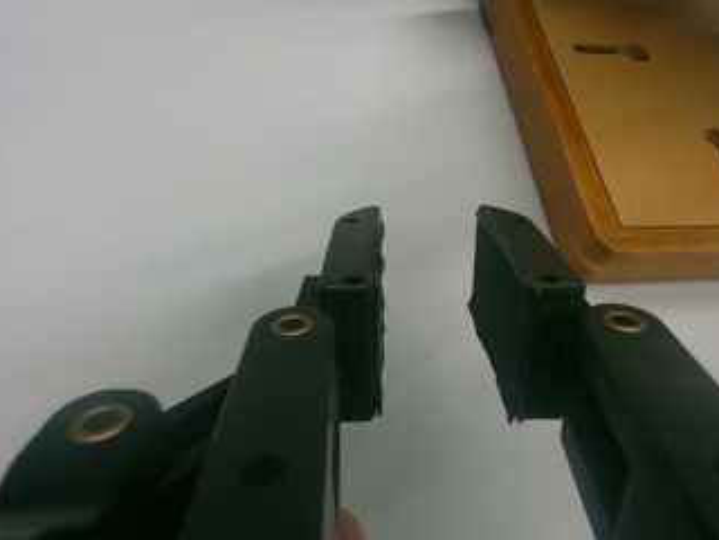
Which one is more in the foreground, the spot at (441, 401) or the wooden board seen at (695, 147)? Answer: The spot at (441, 401).
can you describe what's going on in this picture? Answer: a black two-finger gripper is held open over a plain, pale surface, with nothing between its fingers. in the top right there's part of a brown framed board with rounded corners and dark cutouts in its tan panel. a bit of something skin-coloured also peeks out at the bottom, beside the left finger.
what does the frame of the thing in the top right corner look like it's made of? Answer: wood, by the look of it
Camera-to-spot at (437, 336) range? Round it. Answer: About 13cm.
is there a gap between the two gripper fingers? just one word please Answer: yes
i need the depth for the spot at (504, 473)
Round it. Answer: About 12cm.
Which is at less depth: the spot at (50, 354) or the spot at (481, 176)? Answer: The spot at (50, 354).
